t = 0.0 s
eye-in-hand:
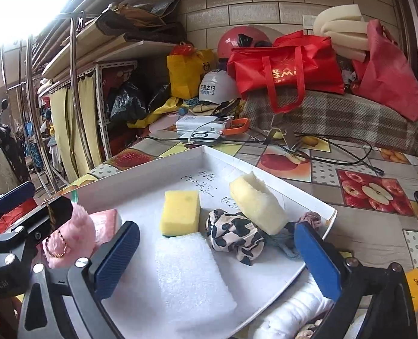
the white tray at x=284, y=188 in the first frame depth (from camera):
21.3 cm
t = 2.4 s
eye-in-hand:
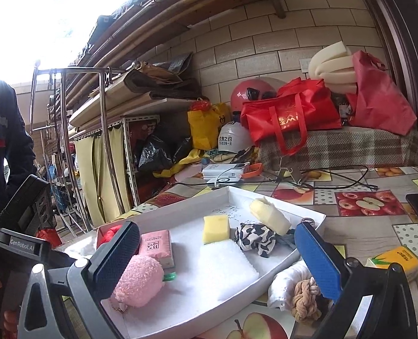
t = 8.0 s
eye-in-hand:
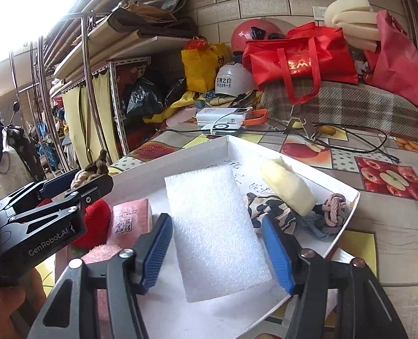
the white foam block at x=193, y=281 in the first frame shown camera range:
13.0 cm
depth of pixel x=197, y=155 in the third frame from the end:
32.8 cm
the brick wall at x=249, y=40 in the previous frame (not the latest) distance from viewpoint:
92.7 cm
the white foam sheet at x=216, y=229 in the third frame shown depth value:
10.8 cm
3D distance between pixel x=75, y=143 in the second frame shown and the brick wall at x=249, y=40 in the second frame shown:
181.7 cm
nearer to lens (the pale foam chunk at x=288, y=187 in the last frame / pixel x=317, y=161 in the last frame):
The pale foam chunk at x=288, y=187 in the last frame
